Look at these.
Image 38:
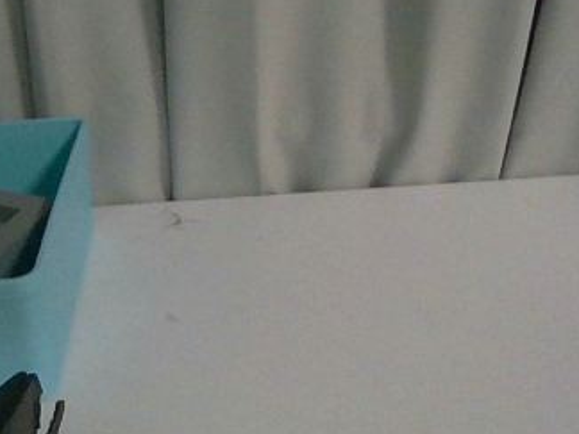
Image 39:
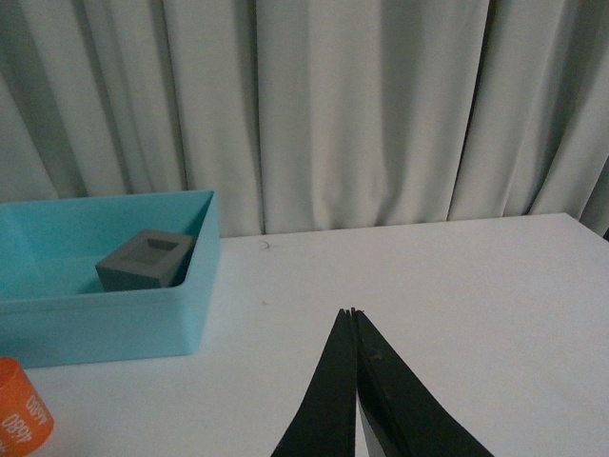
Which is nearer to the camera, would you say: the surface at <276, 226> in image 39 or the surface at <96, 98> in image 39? the surface at <96, 98> in image 39
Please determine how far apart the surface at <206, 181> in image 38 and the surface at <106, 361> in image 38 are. ~233mm
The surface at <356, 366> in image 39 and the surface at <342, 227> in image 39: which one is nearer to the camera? the surface at <356, 366> in image 39
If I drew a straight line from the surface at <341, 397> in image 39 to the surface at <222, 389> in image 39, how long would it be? ~361mm
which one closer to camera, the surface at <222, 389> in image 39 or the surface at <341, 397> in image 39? the surface at <341, 397> in image 39
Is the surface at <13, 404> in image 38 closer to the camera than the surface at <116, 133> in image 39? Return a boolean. true
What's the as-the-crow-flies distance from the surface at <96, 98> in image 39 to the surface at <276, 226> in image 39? ~322mm
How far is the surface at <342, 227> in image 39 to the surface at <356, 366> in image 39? ~594mm
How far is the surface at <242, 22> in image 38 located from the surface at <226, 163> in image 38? ~140mm
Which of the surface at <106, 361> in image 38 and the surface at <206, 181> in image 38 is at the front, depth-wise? the surface at <106, 361> in image 38
